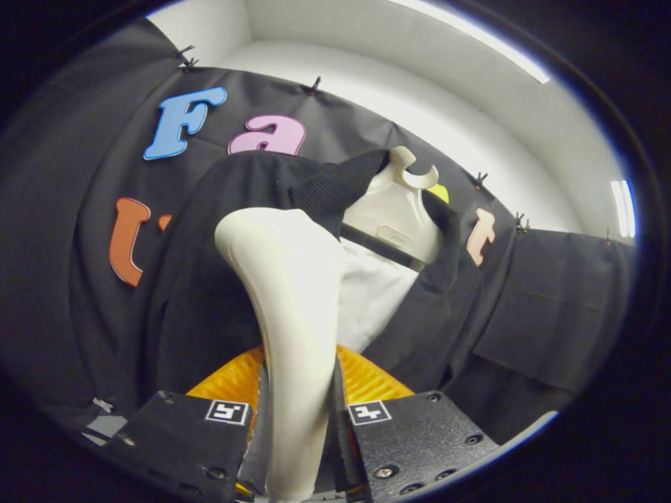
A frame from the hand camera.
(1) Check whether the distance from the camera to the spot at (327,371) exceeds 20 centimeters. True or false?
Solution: false
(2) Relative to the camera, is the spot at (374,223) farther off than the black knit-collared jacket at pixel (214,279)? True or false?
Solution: true
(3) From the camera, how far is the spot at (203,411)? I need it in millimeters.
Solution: 49 millimeters
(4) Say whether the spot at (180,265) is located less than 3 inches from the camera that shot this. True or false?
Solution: false
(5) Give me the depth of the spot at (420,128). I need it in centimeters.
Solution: 70.6 centimeters
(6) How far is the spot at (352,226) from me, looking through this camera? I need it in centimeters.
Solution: 20.8 centimeters
